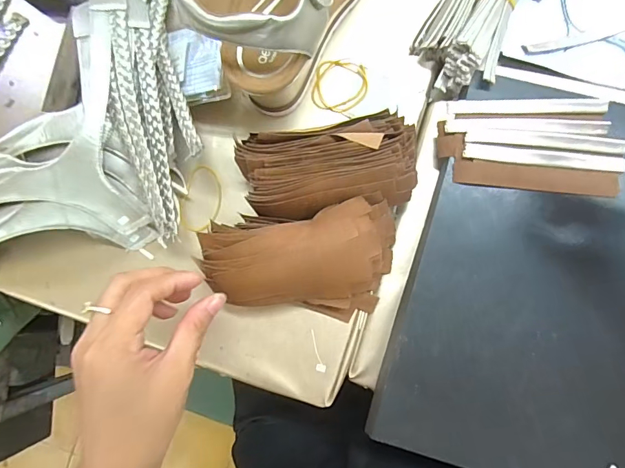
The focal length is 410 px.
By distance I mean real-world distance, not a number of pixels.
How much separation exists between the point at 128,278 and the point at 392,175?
0.192m

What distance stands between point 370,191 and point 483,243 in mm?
98

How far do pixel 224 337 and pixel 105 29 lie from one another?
260mm

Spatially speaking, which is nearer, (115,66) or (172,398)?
(172,398)

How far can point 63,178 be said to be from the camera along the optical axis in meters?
0.325

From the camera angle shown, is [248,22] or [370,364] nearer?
[248,22]

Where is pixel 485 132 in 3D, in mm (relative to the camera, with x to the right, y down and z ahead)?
(135, -79, 314)

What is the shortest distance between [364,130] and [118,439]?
0.252m

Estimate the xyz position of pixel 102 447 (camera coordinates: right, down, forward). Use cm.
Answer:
(-11.6, 11.8, 24.0)

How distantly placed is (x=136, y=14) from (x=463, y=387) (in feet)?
1.287

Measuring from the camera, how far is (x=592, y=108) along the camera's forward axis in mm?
310

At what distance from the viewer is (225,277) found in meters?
0.302

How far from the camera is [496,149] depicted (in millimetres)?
312

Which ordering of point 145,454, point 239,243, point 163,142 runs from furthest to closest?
point 163,142, point 239,243, point 145,454

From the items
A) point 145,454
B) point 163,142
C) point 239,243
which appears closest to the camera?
point 145,454

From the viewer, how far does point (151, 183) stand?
0.322 metres

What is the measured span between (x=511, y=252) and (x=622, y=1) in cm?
23.8

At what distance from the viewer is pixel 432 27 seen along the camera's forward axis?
13.26 inches

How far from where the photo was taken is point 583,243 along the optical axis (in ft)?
1.013

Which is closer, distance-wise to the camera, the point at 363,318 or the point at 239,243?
the point at 239,243

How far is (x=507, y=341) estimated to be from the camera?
0.309 meters

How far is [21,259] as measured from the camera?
1.249ft

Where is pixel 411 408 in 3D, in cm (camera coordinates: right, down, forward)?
(7.5, 13.2, 31.1)
